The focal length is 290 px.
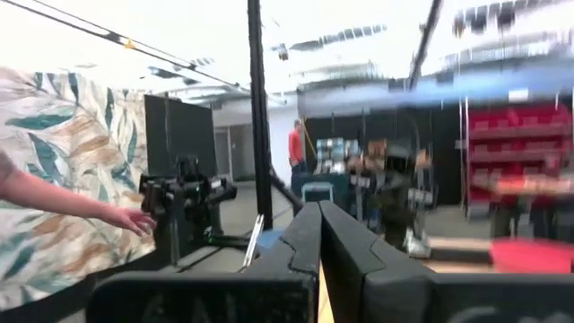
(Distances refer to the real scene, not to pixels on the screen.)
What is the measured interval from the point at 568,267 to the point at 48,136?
2.402m

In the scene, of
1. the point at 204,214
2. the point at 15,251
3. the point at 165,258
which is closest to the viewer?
the point at 204,214

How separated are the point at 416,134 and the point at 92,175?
3.986 metres

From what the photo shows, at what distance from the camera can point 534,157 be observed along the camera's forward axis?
3469 millimetres

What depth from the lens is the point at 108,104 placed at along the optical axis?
2.188 meters

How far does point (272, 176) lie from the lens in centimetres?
83.6

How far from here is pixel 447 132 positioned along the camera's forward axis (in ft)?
13.362

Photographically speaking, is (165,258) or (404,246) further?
(165,258)

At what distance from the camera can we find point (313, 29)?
13.427 feet

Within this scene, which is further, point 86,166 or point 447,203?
point 447,203

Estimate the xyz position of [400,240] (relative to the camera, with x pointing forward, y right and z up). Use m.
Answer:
(0.730, 0.285, -0.198)

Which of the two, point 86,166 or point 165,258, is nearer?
point 86,166

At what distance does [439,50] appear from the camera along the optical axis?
13.867 feet

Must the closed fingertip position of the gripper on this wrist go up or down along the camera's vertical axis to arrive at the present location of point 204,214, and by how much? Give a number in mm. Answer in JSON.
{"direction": "down", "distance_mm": 151}

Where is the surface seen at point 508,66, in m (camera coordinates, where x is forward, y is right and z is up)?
(4.207, 3.255, 1.417)

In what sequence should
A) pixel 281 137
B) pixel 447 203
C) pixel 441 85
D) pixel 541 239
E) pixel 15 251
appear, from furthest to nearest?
1. pixel 281 137
2. pixel 441 85
3. pixel 447 203
4. pixel 541 239
5. pixel 15 251

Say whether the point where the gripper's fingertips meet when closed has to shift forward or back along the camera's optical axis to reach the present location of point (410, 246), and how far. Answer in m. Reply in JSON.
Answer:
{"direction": "forward", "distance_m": 0.630}

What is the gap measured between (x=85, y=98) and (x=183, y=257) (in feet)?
6.169

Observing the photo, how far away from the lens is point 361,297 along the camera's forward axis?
2.37 inches

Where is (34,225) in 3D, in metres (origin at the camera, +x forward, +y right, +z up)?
(2.037, -1.812, -0.448)

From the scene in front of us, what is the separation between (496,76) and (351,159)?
2.994 metres

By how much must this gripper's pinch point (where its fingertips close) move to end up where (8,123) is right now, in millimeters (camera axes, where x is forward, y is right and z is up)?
(1506, -1593, 242)

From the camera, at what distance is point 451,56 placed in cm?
437.7

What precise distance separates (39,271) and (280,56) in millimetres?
3948

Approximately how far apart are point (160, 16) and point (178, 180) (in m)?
3.236

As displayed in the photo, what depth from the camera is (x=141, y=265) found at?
2.690m

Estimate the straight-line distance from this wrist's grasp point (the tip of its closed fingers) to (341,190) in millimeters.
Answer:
2681
